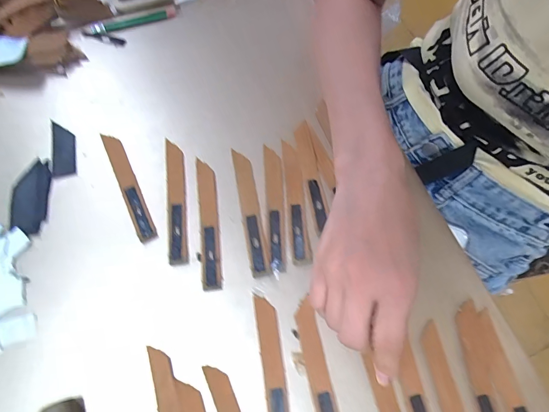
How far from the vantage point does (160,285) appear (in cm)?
29.9

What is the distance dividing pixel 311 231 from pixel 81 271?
0.670 feet

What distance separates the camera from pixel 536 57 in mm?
208

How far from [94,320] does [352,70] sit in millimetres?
299

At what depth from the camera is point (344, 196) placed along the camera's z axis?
254 mm

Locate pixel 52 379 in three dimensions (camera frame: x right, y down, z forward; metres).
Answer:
(-0.172, 0.134, 0.272)

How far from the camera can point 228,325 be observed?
0.286 metres

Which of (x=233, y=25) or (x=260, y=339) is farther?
(x=233, y=25)

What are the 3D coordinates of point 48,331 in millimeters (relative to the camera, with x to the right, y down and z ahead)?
(-182, 101, 283)

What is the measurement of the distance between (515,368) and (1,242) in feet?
1.444

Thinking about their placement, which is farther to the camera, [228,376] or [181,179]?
[181,179]

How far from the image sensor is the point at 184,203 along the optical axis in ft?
1.082

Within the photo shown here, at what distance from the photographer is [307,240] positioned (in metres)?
0.311

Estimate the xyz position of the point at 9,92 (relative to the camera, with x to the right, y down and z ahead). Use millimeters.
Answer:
(-289, -123, 383)

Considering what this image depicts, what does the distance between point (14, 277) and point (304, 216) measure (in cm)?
25.4

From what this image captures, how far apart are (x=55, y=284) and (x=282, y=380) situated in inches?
8.15

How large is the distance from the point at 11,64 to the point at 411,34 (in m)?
0.495

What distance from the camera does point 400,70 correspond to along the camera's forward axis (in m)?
0.433

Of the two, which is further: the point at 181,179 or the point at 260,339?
the point at 181,179

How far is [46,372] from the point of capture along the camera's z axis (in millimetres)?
273

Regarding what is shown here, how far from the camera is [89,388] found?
0.270 metres

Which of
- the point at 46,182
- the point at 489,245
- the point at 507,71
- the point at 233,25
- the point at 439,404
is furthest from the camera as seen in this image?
the point at 233,25

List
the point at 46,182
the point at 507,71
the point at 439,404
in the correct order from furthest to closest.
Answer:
the point at 46,182 → the point at 439,404 → the point at 507,71
